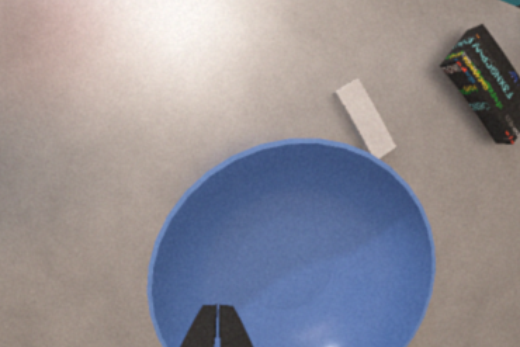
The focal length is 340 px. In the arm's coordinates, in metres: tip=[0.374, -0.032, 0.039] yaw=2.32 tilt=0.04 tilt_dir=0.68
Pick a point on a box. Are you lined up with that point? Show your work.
Box: pixel (489, 84)
Going straight down, the gripper lands at: (219, 258)
Error right in the image ≈ 0.219 m
Error up in the image ≈ 0.154 m
Image right, in the arm's axes = (cos(yaw), sin(yaw)) = (cos(2.32), sin(2.32)) = (-0.681, 0.732)
Image up, in the arm's axes = (-sin(yaw), cos(yaw)) = (-0.732, -0.681)
Move = error right · image right + error up · image up = 0.219 · (-0.681, 0.732) + 0.154 · (-0.732, -0.681) = (-0.262, 0.055) m
Goal = tip + move = (0.374, -0.032) + (-0.262, 0.055) = (0.112, 0.023) m
Length of the move = √((-0.262)² + 0.055²) = 0.268 m
Lined up (within 0.02 m)? 0.268 ≥ 0.02, so no
